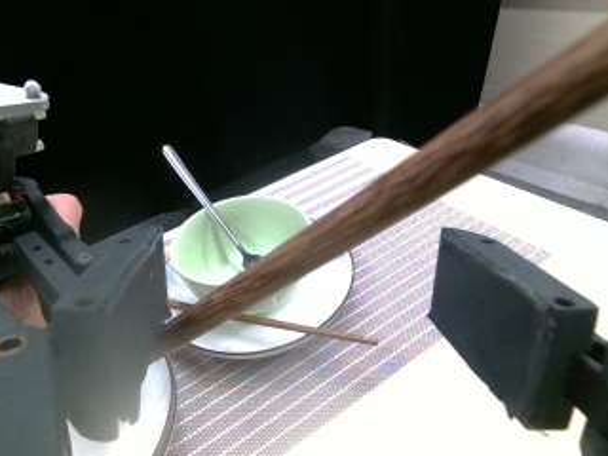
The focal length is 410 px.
<question>Depth difference? the spoon at (236, 244) vs. the spot at pixel (251, 413). Measure in cm.</question>
<answer>8.4 cm</answer>
<question>Depth difference? the spot at pixel (287, 75) vs. the spot at pixel (369, 304). Measure in cm.</question>
<answer>115.0 cm</answer>
<question>Depth difference? the spot at pixel (202, 50) vs. the spot at pixel (312, 170). Measure in cm.</question>
<answer>67.4 cm</answer>
<question>From the camera's point of view, is the spot at pixel (206, 73) more than 70 cm away? Answer yes or no.</question>
<answer>yes</answer>
<question>What distance is the spot at pixel (428, 46) from the camera at (cm)?</question>
<answer>138.1 cm</answer>
<question>Not the pixel distance, the real one: how far is the spoon at (236, 244) from the spot at pixel (287, 75) (cm)?</question>
<answer>128.0 cm</answer>
